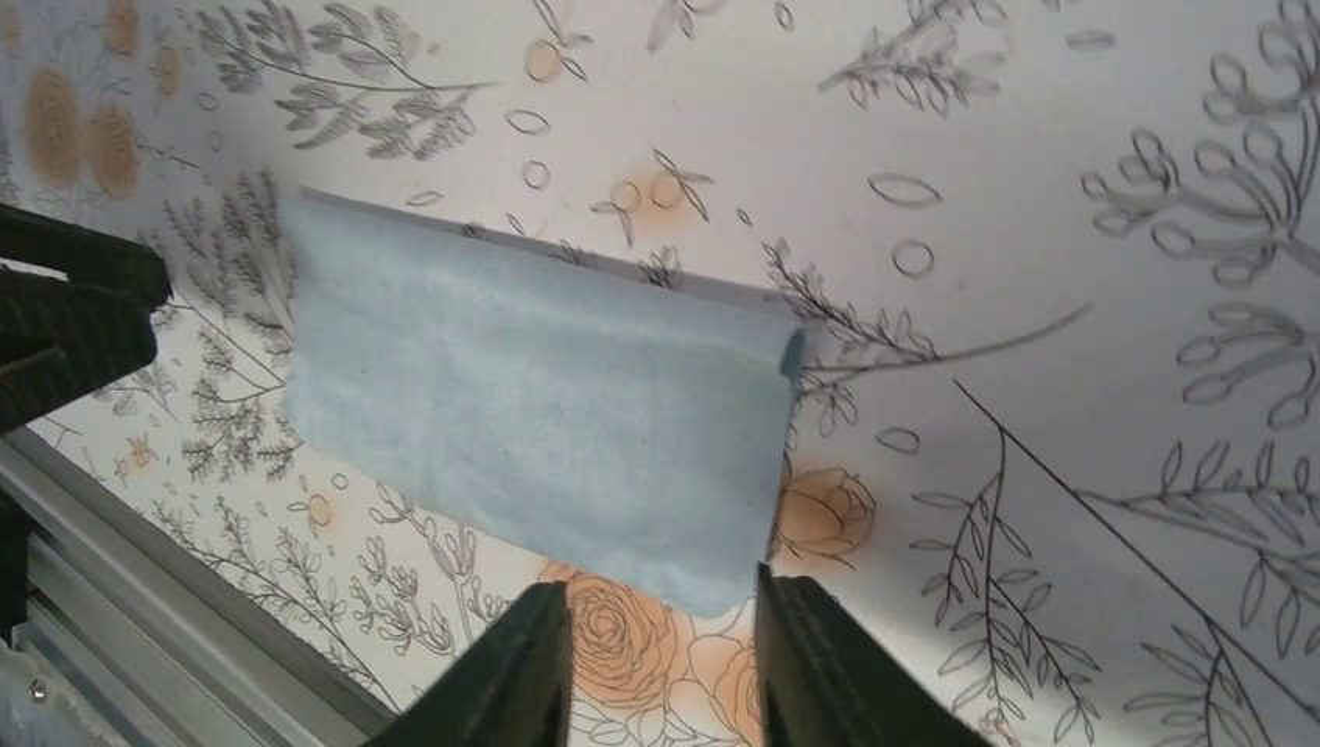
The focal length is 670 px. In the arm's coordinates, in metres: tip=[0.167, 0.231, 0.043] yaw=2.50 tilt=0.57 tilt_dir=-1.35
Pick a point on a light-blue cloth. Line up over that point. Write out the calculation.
Light-blue cloth: pixel (561, 397)
Going straight down, the gripper lands at: (764, 541)
Offset right in the picture ~ -0.045 m
Offset up in the picture ~ 0.026 m
Picture right, in the arm's axes = (cos(yaw), sin(yaw)) = (cos(2.50), sin(2.50)) = (-0.801, 0.598)
Picture up, in the arm's axes = (-sin(yaw), cos(yaw)) = (-0.598, -0.801)
Move = offset right * picture right + offset up * picture up = -0.045 * (-0.801, 0.598) + 0.026 * (-0.598, -0.801) = (0.020, -0.048) m
Goal = tip + move = (0.167, 0.231) + (0.020, -0.048) = (0.187, 0.183) m
Length of the move = sqrt(0.020**2 + (-0.048)**2) = 0.052 m
Lined up before moving (within 0.02 m)? 0.052 >= 0.02, so no
